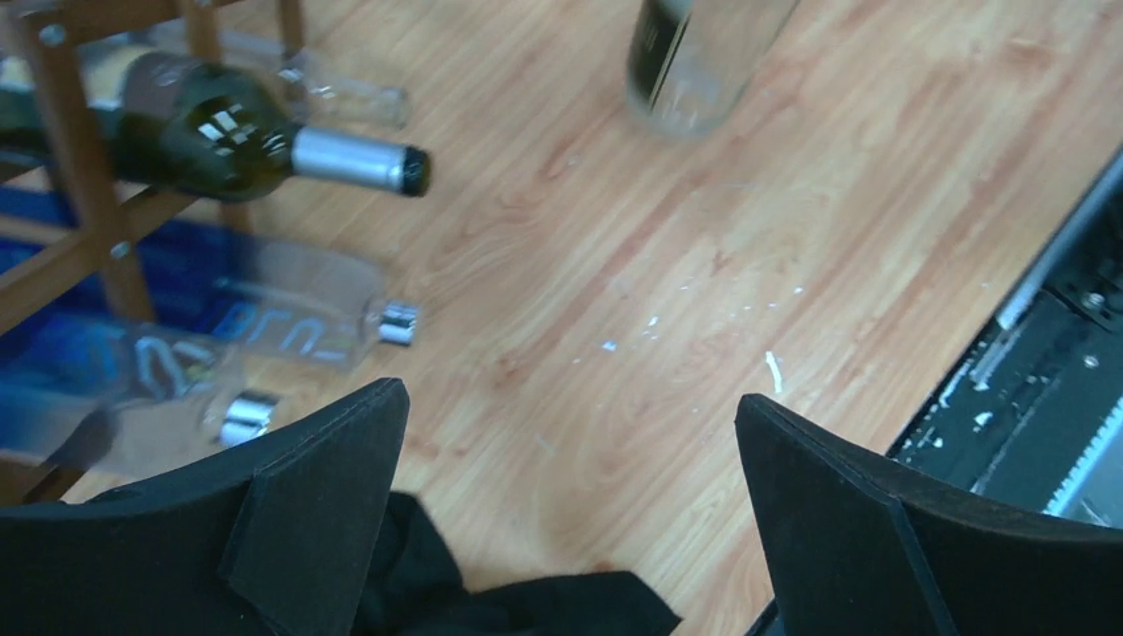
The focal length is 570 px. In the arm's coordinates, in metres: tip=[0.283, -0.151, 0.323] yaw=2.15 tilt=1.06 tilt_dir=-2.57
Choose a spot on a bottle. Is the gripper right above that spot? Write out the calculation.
Bottle: at (695, 73)
Spot straight below the gripper: (565, 418)
Offset right in the picture ≈ 0.084 m
Offset up in the picture ≈ 0.231 m
Picture right, in the arm's axes = (cos(yaw), sin(yaw)) = (cos(2.15), sin(2.15)) = (-0.547, 0.837)
Picture up, in the arm's axes = (-sin(yaw), cos(yaw)) = (-0.837, -0.547)
Move = offset right · picture right + offset up · picture up = 0.084 · (-0.547, 0.837) + 0.231 · (-0.837, -0.547) = (-0.239, -0.056) m
New position = tip + move = (0.283, -0.151) + (-0.239, -0.056) = (0.044, -0.207) m
Distance to move = √((-0.239)² + (-0.056)²) = 0.245 m
Lined up (within 0.02 m)? 0.245 ≥ 0.02, so no
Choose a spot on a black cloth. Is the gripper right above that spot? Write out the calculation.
Black cloth: at (419, 603)
Spot straight below the gripper: (565, 418)
Offset right in the picture ≈ -0.101 m
Offset up in the picture ≈ -0.131 m
Picture right, in the arm's axes = (cos(yaw), sin(yaw)) = (cos(2.15), sin(2.15)) = (-0.547, 0.837)
Picture up, in the arm's axes = (-sin(yaw), cos(yaw)) = (-0.837, -0.547)
Move = offset right · picture right + offset up · picture up = -0.101 · (-0.547, 0.837) + (-0.131) · (-0.837, -0.547) = (0.165, -0.013) m
New position = tip + move = (0.283, -0.151) + (0.165, -0.013) = (0.448, -0.164) m
Distance to move = √(0.165² + (-0.013)²) = 0.166 m
Lined up (within 0.02 m)? 0.166 ≥ 0.02, so no
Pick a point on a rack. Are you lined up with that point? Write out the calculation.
Rack: at (48, 270)
Spot straight below the gripper: (565, 418)
Offset right in the picture ≈ -0.250 m
Offset up in the picture ≈ 0.060 m
Picture right, in the arm's axes = (cos(yaw), sin(yaw)) = (cos(2.15), sin(2.15)) = (-0.547, 0.837)
Picture up, in the arm's axes = (-sin(yaw), cos(yaw)) = (-0.837, -0.547)
Move = offset right · picture right + offset up · picture up = -0.250 · (-0.547, 0.837) + 0.060 · (-0.837, -0.547) = (0.087, -0.242) m
New position = tip + move = (0.283, -0.151) + (0.087, -0.242) = (0.370, -0.393) m
Distance to move = √(0.087² + (-0.242)²) = 0.257 m
Lined up (within 0.02 m)? 0.257 ≥ 0.02, so no
